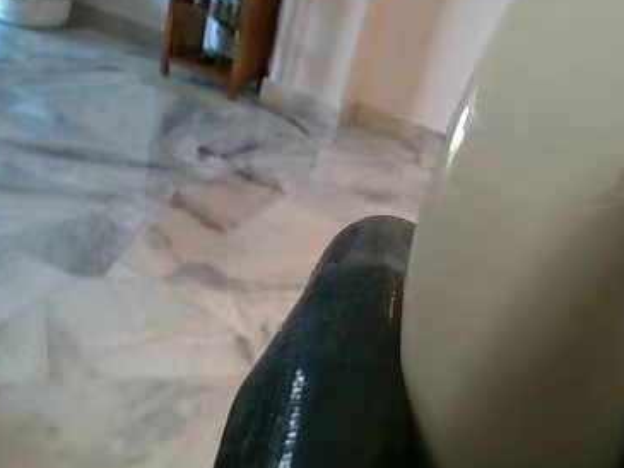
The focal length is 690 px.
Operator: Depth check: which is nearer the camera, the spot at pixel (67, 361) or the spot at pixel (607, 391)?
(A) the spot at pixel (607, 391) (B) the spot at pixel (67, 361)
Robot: (A)
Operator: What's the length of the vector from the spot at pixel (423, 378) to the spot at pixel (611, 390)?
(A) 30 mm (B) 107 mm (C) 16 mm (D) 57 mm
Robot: (C)
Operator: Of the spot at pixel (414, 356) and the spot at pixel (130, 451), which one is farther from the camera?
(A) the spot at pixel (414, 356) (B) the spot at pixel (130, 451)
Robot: (B)
